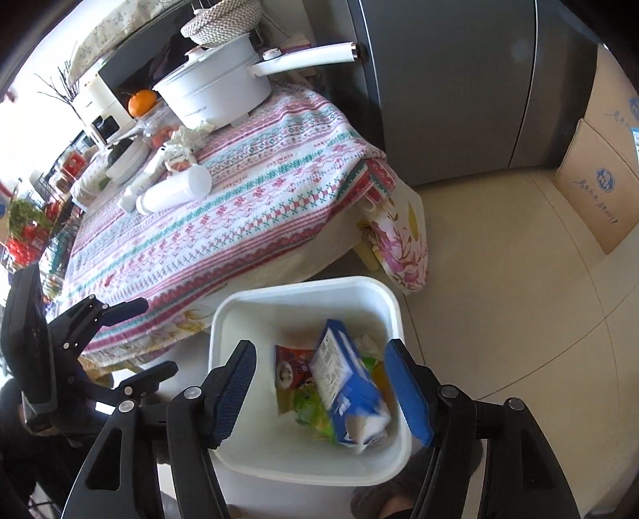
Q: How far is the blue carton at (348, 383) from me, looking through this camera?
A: 29.0 cm
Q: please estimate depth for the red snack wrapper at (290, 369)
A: 39.6 cm
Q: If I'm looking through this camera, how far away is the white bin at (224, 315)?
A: 29.4 cm
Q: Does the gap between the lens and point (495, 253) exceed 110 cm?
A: No
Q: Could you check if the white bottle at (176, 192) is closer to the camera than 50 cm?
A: Yes
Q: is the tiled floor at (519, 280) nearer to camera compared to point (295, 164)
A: No
